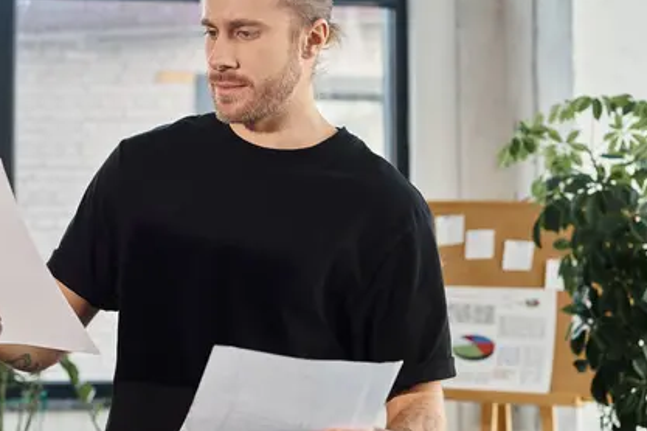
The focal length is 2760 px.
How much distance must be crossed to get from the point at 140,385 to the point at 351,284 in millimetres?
292

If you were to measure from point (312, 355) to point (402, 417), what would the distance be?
0.16 meters

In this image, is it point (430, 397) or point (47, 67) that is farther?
point (47, 67)

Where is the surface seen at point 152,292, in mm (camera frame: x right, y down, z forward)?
(-207, 93, 3350)

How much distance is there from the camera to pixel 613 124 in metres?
7.00

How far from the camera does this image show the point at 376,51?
31.5ft

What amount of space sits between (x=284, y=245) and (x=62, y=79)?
5936 mm

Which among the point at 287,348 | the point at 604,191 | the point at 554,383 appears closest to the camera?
the point at 287,348

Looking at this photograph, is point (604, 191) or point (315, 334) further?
point (604, 191)

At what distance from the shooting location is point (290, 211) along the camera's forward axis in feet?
11.1

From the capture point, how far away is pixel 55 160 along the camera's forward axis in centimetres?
912

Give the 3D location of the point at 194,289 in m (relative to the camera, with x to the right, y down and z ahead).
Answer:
(-0.15, 0.09, 3.32)

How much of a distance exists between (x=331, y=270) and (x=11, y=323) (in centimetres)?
40

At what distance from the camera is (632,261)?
6627 millimetres

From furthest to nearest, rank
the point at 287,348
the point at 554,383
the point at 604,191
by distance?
the point at 554,383 → the point at 604,191 → the point at 287,348

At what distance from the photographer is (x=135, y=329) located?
132 inches

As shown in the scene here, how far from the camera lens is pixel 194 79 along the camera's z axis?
9325mm

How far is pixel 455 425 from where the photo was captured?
9.12m

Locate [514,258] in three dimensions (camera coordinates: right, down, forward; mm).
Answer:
(556, 124, 8054)

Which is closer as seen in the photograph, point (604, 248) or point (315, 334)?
point (315, 334)

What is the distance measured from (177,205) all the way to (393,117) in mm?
6217

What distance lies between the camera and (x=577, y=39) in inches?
332

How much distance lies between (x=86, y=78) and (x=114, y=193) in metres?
5.79
